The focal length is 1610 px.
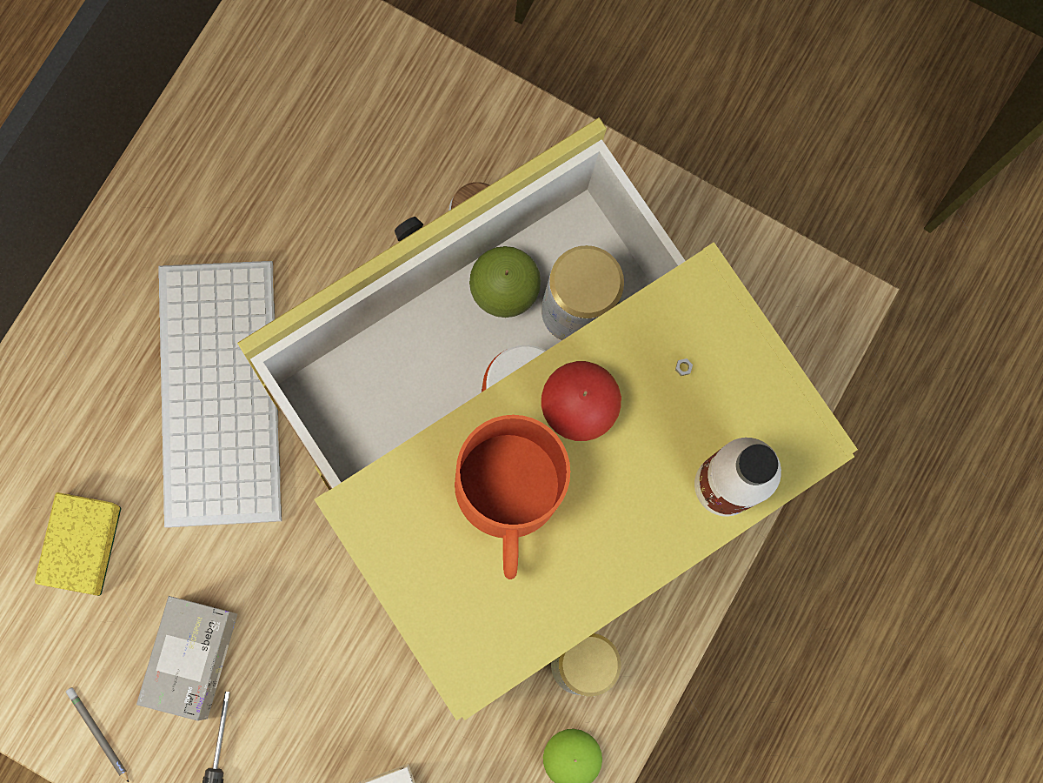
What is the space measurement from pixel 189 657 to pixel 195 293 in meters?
0.42

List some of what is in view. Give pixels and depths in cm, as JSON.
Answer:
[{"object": "keyboard", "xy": [216, 397], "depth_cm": 182.8}, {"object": "pen", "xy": [96, 733], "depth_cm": 176.6}]

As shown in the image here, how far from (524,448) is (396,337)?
23.5cm

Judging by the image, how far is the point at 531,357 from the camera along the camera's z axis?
1.40 metres

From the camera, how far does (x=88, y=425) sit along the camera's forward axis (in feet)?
6.01

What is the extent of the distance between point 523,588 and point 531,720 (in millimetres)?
511

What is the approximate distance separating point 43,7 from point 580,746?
1737 mm

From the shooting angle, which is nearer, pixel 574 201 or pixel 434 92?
pixel 574 201

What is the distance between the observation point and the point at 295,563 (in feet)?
5.96

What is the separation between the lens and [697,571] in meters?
1.84

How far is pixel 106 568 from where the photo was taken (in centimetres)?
180.1

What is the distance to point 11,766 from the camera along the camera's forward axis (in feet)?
8.47

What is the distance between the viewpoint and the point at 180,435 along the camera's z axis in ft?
5.98

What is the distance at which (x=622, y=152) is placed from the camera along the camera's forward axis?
1.92 metres

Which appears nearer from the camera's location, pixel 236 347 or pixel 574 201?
pixel 574 201

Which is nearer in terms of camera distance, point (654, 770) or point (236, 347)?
point (236, 347)

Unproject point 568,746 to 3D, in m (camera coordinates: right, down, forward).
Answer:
(0.050, 0.384, 1.743)

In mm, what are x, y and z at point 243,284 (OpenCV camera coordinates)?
(-320, -124, 1855)
